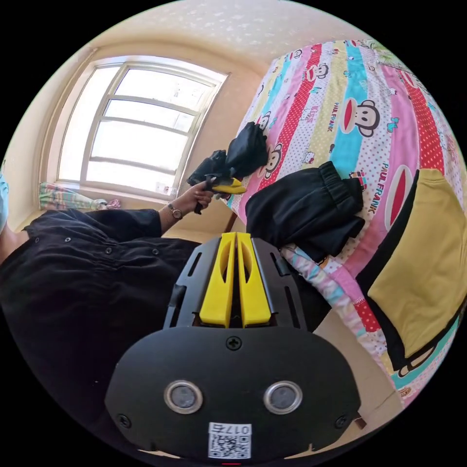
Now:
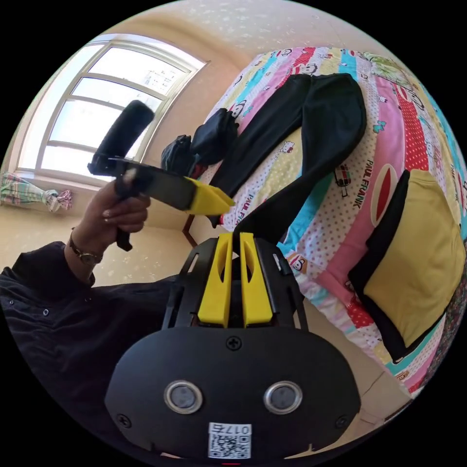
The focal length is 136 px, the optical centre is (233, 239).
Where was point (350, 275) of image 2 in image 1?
[358, 277]
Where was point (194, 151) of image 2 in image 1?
[229, 165]
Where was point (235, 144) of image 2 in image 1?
[265, 157]
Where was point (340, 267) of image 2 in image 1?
[352, 270]
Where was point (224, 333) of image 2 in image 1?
on the gripper
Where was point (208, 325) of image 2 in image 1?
on the gripper
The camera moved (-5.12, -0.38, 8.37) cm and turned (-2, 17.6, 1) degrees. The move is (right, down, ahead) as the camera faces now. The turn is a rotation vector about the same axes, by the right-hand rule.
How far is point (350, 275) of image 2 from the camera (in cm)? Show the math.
Same point in image 1: (358, 277)
Lens distortion: too large to triangulate
Depth ≈ 23.9 cm
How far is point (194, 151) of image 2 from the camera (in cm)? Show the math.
Same point in image 1: (229, 165)
Lens distortion: too large to triangulate
Depth ≈ 67.5 cm
